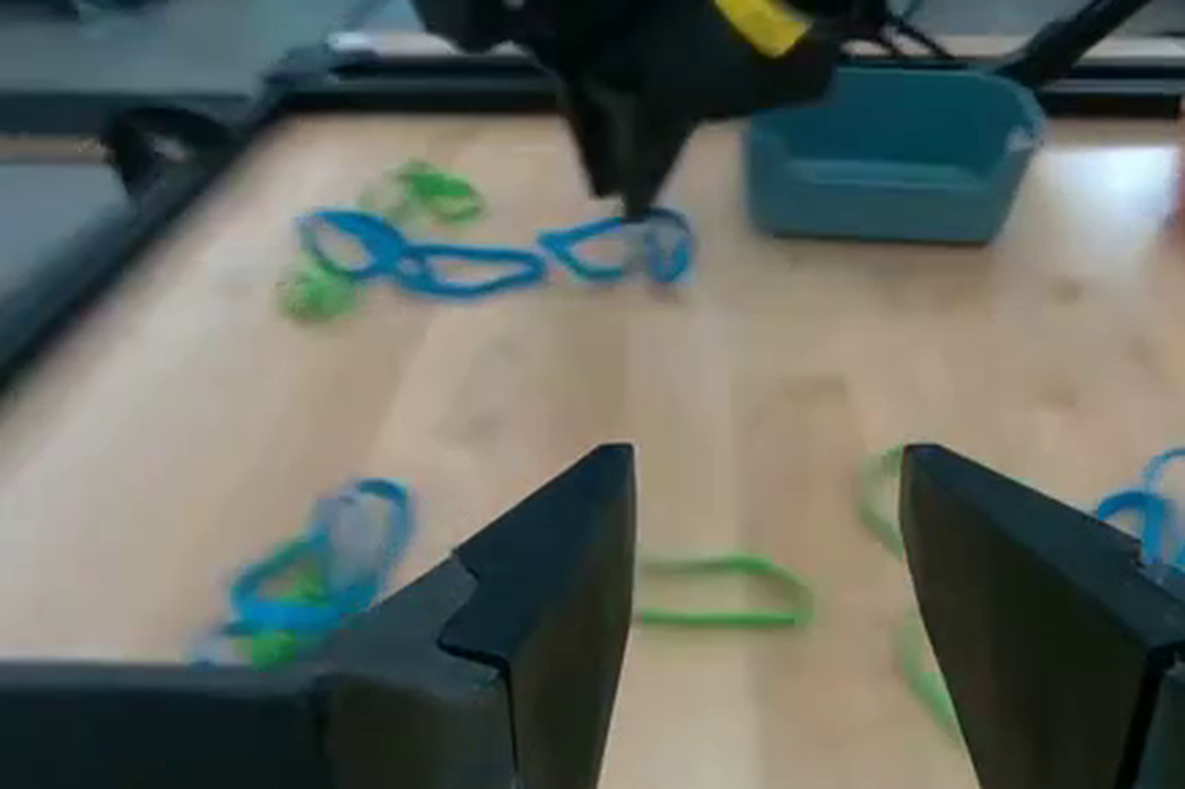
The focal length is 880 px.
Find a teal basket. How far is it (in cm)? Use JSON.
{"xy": [917, 128], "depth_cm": 50.2}
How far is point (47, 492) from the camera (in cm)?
31.7
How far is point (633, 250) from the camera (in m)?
0.455
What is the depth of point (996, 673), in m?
0.082
